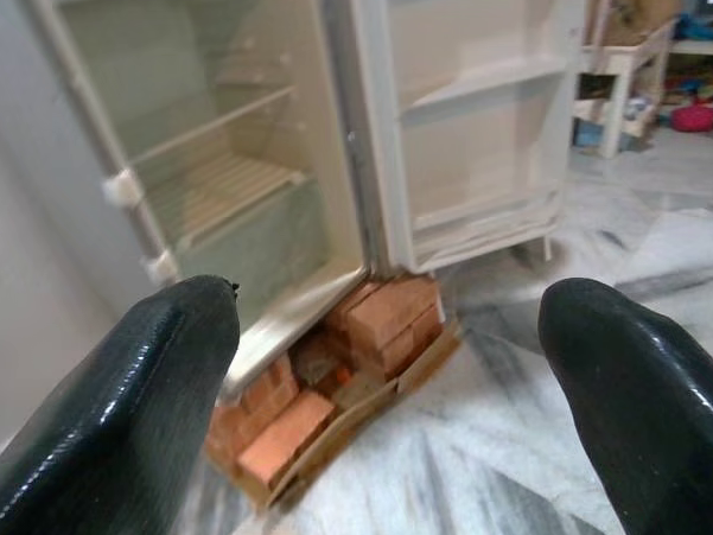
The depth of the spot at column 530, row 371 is 102.5 cm.
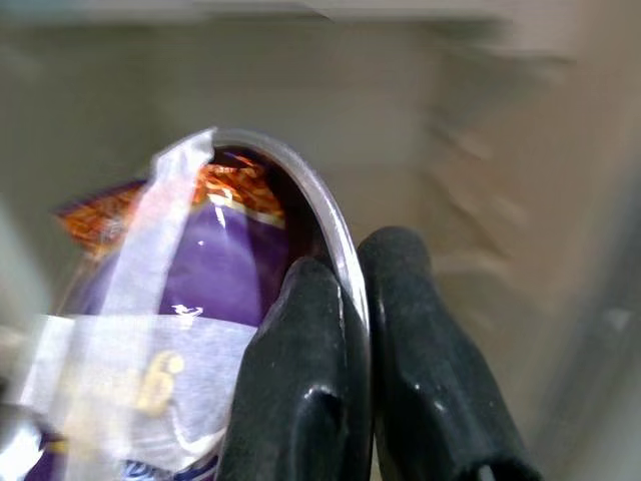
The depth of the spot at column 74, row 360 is 11.4 cm.
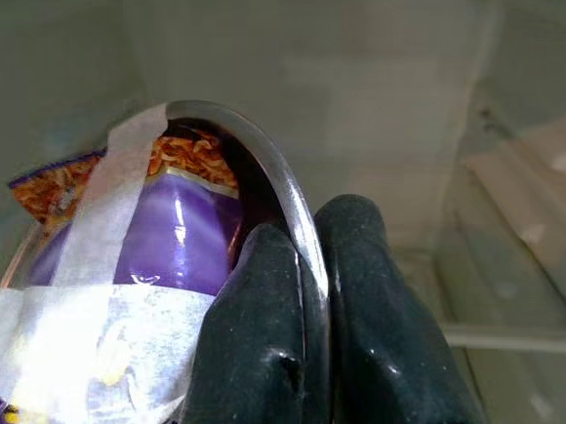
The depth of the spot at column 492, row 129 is 35.8 cm.
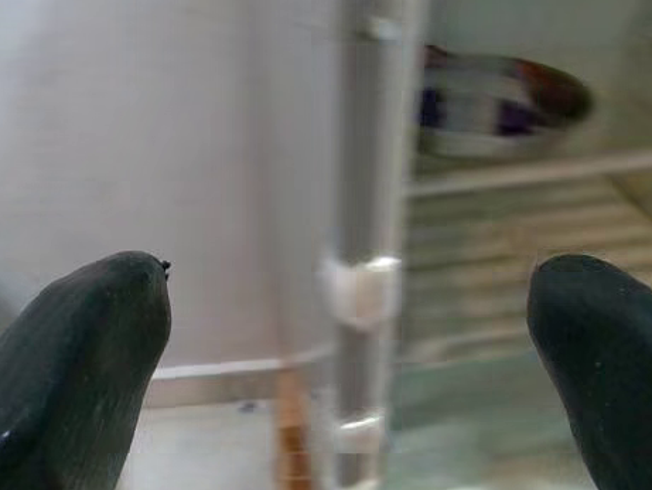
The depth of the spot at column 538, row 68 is 45.5 cm.
